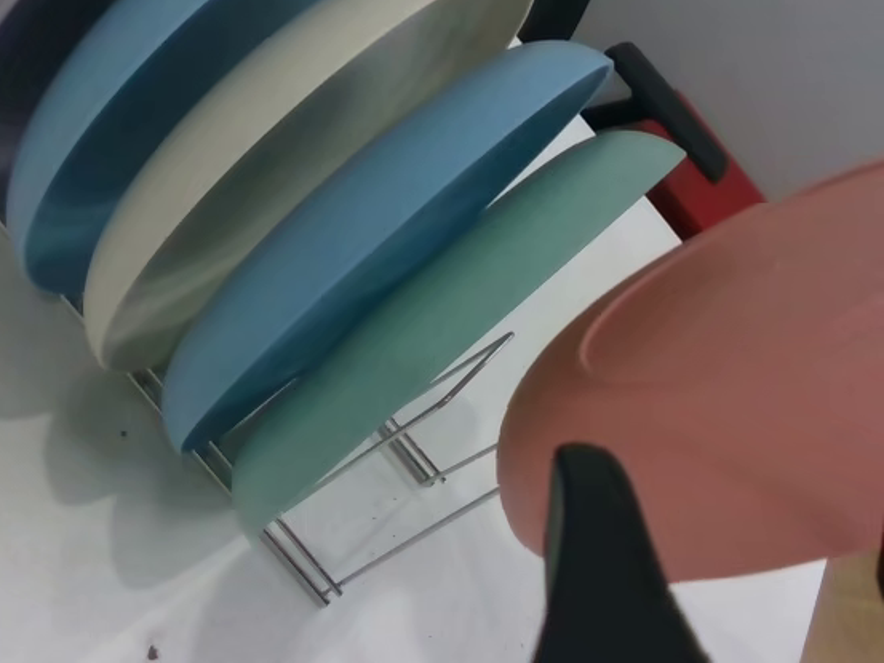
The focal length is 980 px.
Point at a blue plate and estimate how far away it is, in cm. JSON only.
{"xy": [421, 184], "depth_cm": 26.6}
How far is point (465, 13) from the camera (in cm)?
38.9
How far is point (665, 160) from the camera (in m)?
0.307
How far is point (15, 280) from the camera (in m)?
0.382
